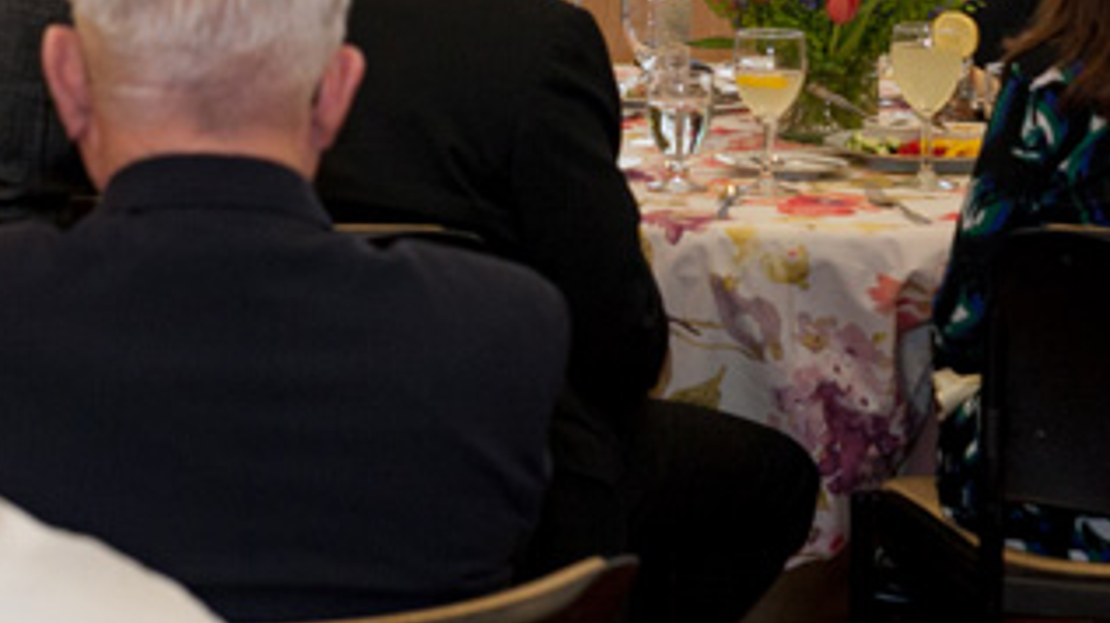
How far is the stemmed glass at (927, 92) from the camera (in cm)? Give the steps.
Edge pixels: (940, 16), (929, 187)
Real span: about 19.3 cm
Span in pixels = sqrt((940 - 929)^2 + (187 - 16)^2) = 171 px
Focal length: about 2720 px
Distance from the camera = focal length * real span / span in pixels = 2720 * 19.3 / 171 = 307.0 cm
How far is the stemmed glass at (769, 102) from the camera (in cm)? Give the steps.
Edge pixels: (766, 28), (766, 183)
Real span: about 17.2 cm
Span in pixels = 183 - 28 = 155 px
Distance from the camera = focal length * real span / span in pixels = 2720 * 17.2 / 155 = 301.8 cm
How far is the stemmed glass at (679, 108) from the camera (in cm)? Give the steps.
Edge pixels: (679, 45), (679, 188)
Real span: about 16.0 cm
Span in pixels = 188 - 45 = 143 px
Distance from the camera = focal length * real span / span in pixels = 2720 * 16.0 / 143 = 304.3 cm
